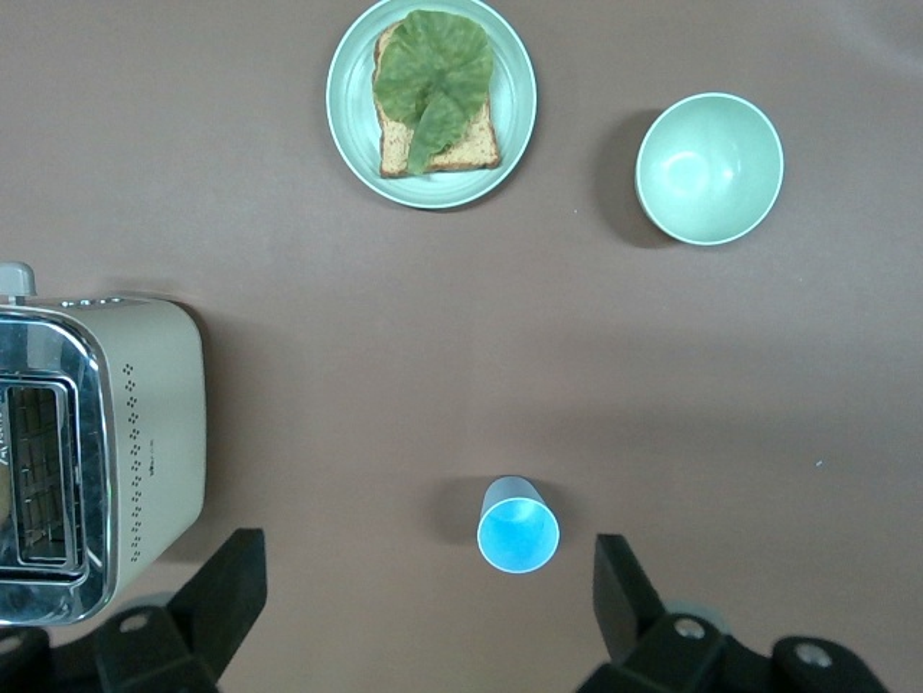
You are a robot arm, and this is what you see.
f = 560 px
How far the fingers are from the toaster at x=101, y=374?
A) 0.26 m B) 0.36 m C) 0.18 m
B
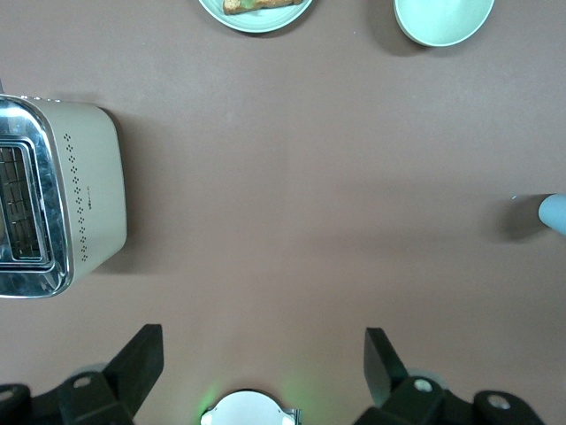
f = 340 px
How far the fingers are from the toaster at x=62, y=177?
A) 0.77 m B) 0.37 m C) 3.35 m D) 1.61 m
B
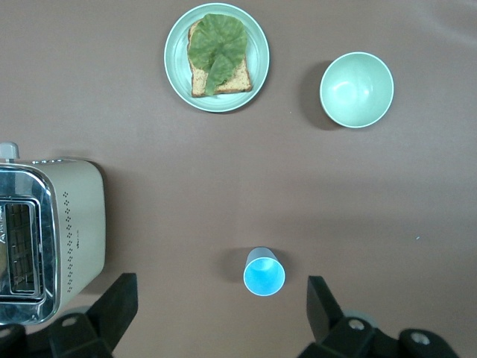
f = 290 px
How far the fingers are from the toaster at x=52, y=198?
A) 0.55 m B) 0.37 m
B
